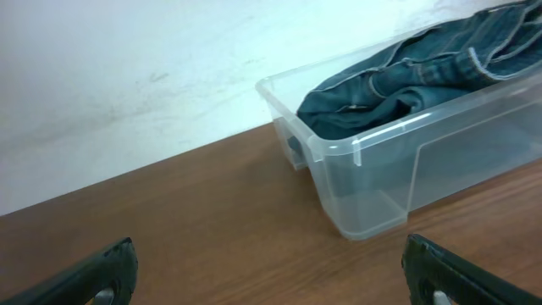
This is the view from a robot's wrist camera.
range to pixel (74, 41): 48.6 cm
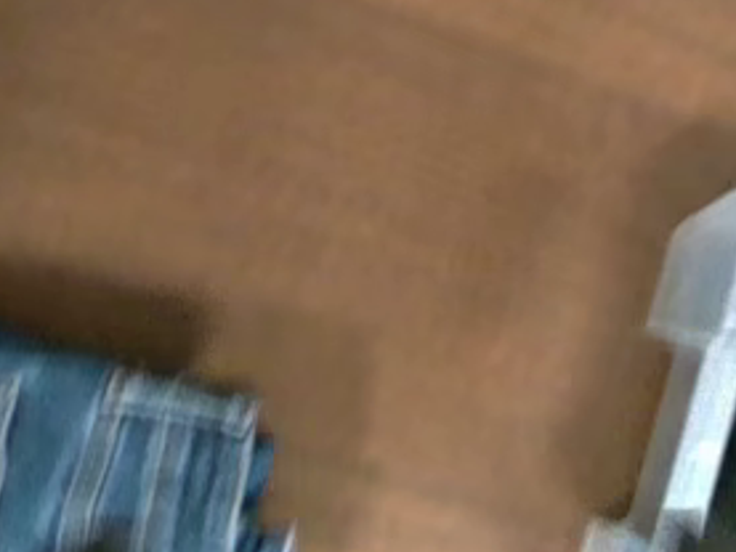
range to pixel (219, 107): 45.0 cm
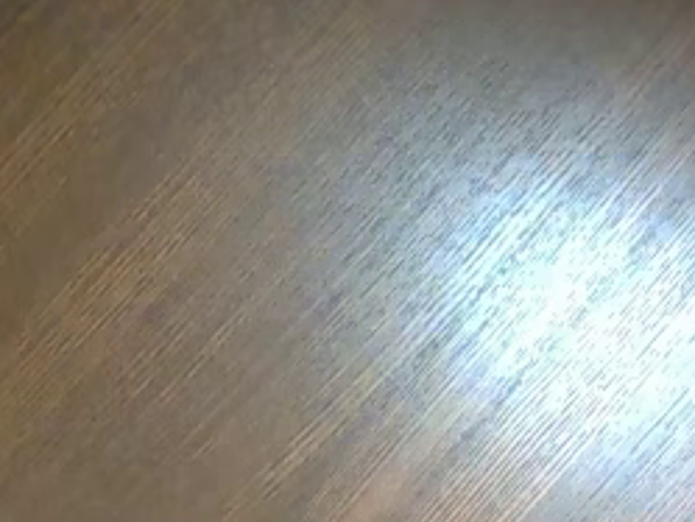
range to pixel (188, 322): 35.0 cm
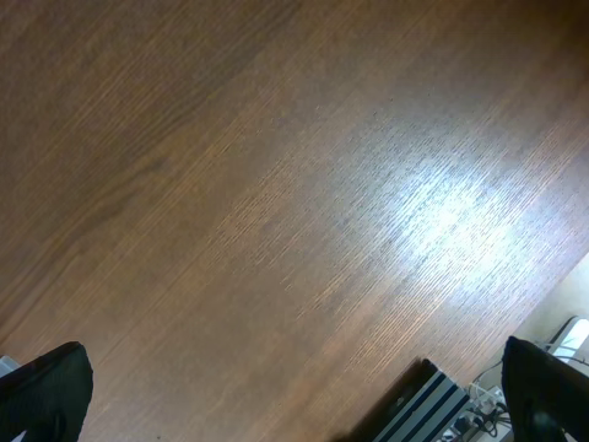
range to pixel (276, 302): 36.8 cm
